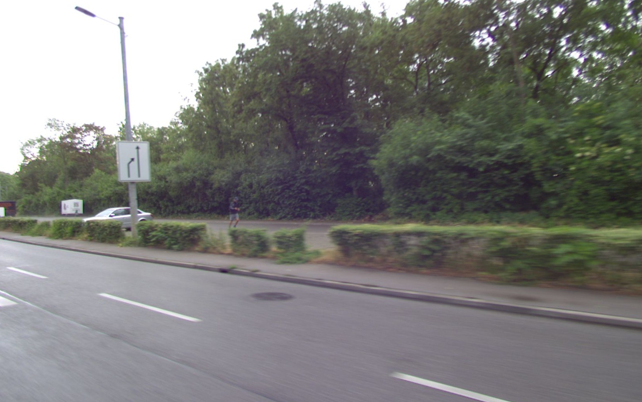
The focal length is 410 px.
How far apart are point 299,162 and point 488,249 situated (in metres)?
27.4

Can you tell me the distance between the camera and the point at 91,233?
734 inches

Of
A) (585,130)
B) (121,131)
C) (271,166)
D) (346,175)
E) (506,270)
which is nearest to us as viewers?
(506,270)

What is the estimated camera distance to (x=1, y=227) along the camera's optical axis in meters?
31.3

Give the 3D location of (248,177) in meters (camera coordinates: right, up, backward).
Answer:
(-6.70, 2.13, -37.64)

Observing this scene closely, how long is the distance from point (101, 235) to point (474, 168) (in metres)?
17.6

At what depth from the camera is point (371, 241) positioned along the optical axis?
9.44 m

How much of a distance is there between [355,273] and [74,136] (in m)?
81.3

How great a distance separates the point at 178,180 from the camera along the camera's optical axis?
141 ft

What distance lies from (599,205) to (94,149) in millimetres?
81371

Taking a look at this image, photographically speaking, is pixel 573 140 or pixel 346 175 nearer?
pixel 573 140

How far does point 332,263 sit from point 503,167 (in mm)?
12747

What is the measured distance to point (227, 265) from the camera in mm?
10509

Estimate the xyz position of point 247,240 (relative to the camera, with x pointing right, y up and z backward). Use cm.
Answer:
(-214, -112, -1193)

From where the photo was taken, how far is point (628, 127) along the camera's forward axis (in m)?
17.2

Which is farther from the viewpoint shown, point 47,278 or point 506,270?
point 47,278

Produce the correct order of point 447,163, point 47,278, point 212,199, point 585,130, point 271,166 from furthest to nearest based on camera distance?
1. point 212,199
2. point 271,166
3. point 447,163
4. point 585,130
5. point 47,278

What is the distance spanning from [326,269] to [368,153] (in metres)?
20.8

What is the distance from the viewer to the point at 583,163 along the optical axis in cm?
2079

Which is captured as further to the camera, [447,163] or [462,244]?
[447,163]

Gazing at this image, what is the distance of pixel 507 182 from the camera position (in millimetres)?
19585

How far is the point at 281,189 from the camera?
3338 cm

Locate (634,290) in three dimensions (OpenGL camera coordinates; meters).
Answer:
(4.75, -1.32, -6.62)
